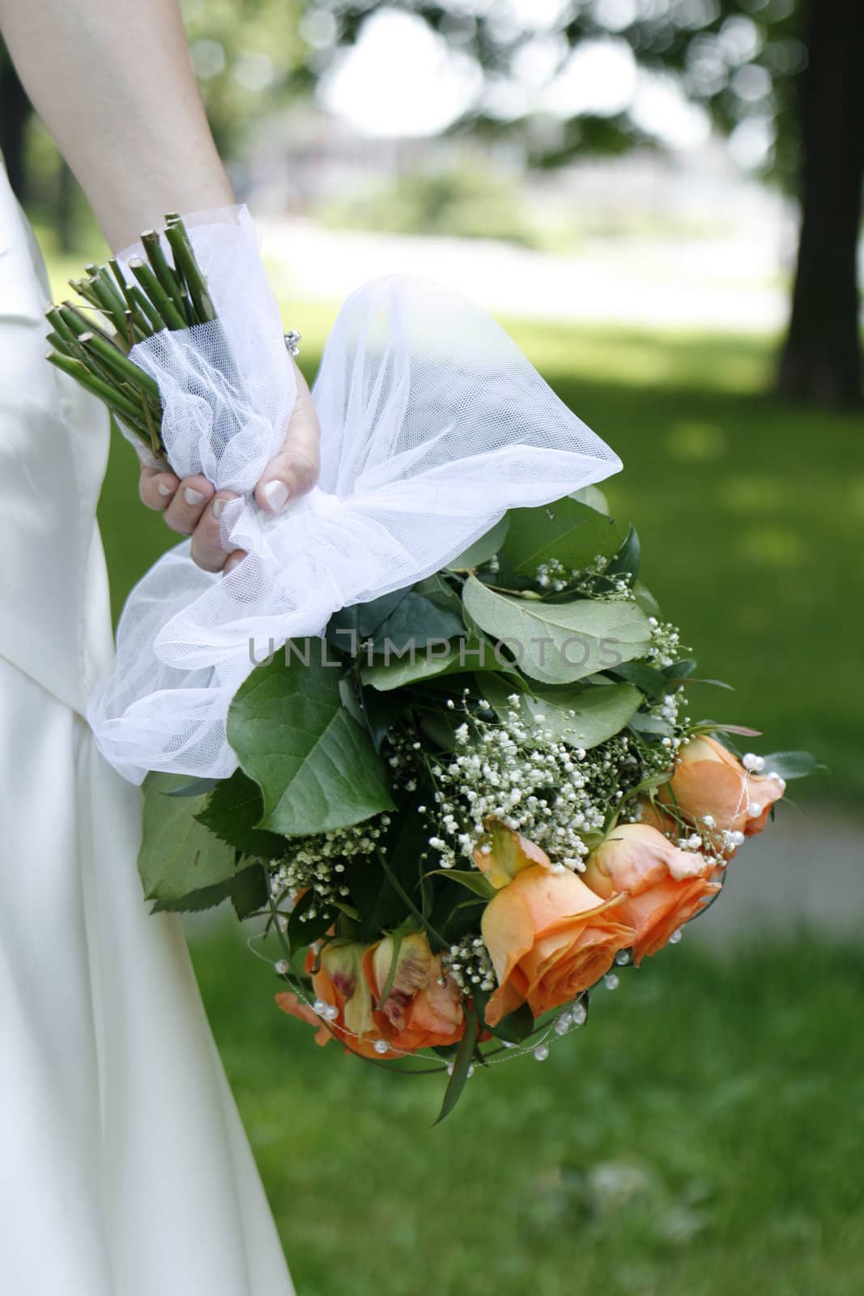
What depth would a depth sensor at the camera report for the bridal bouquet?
The bridal bouquet appears at a camera distance of 0.890 m.
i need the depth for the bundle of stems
The bundle of stems has a depth from the camera of 0.957 m.
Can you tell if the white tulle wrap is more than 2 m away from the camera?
nope
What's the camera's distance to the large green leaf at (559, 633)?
The estimated depth of the large green leaf at (559, 633) from the camera is 0.924 m.
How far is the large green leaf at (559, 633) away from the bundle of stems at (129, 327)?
The distance of the large green leaf at (559, 633) from the bundle of stems at (129, 327) is about 0.240 m.
